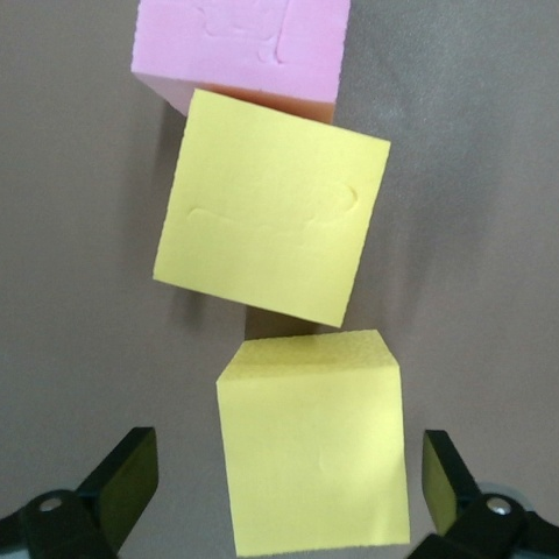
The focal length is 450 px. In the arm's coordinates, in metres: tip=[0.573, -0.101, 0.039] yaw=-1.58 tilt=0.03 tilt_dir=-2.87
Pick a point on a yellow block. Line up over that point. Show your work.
Yellow block: at (312, 438)
Where the gripper would land: (289, 455)
Error right in the image ≈ 0.009 m
Error up in the image ≈ 0.013 m
Image right, in the arm's axes = (cos(yaw), sin(yaw)) = (cos(-1.58), sin(-1.58)) = (-0.009, -1.000)
Image up, in the arm's axes = (-sin(yaw), cos(yaw)) = (1.000, -0.009)
Move = error right × image right + error up × image up = 0.009 × (-0.009, -1.000) + 0.013 × (1.000, -0.009) = (0.013, -0.009) m
New position = tip + move = (0.573, -0.101) + (0.013, -0.009) = (0.586, -0.110) m
Distance to move = √(0.013² + (-0.009)²) = 0.016 m
Lined up before the move (within 0.02 m)? 0.016 < 0.02, so yes
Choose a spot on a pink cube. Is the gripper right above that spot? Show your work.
Pink cube: at (246, 46)
Where the gripper would land: (289, 455)
Error right in the image ≈ -0.008 m
Error up in the image ≈ 0.136 m
Image right, in the arm's axes = (cos(yaw), sin(yaw)) = (cos(-1.58), sin(-1.58)) = (-0.009, -1.000)
Image up, in the arm's axes = (-sin(yaw), cos(yaw)) = (1.000, -0.009)
Move = error right × image right + error up × image up = -0.008 × (-0.009, -1.000) + 0.136 × (1.000, -0.009) = (0.136, 0.007) m
New position = tip + move = (0.573, -0.101) + (0.136, 0.007) = (0.709, -0.094) m
Distance to move = √(0.136² + 0.007²) = 0.136 m
Lined up (within 0.02 m)? 0.136 ≥ 0.02, so no
